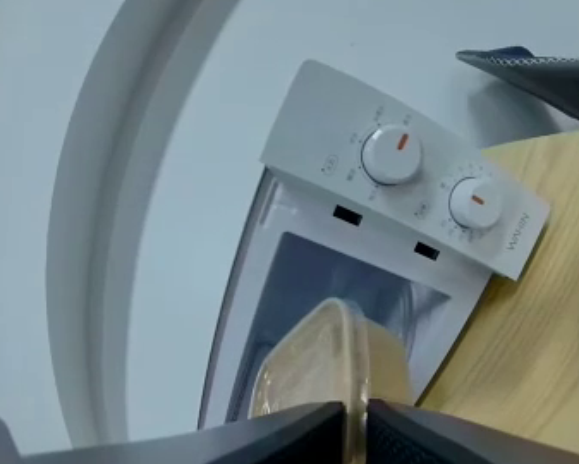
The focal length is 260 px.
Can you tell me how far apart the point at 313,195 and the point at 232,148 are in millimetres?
478

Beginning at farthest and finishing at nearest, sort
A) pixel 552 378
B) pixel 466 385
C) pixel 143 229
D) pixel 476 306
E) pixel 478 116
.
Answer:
pixel 143 229 → pixel 478 116 → pixel 476 306 → pixel 466 385 → pixel 552 378

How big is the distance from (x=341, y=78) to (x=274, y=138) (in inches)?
2.44

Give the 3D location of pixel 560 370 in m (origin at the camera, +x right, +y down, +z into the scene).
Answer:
(0.194, 0.095, 0.104)

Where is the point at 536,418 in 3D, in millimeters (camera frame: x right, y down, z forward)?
(178, 136, 103)

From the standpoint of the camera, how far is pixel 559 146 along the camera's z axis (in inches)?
7.24

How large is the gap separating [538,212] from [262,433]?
260 mm

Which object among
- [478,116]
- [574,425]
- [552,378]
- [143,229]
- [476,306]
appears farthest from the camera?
[143,229]

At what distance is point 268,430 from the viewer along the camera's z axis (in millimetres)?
73

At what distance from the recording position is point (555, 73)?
0.690 ft

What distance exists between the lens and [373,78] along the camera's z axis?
566 mm

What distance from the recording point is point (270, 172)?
0.216 metres

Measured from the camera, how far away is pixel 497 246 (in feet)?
0.566

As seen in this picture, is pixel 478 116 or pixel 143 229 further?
pixel 143 229

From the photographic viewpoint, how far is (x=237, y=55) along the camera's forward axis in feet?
1.981

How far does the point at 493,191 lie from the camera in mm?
152

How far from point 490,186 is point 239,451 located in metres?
0.209

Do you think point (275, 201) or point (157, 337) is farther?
point (157, 337)

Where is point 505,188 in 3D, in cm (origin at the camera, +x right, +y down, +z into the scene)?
(17.0, -4.3, 16.4)

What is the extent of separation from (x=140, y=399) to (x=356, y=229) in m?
0.999

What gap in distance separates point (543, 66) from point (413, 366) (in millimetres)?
429

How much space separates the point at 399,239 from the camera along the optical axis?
21.4 centimetres
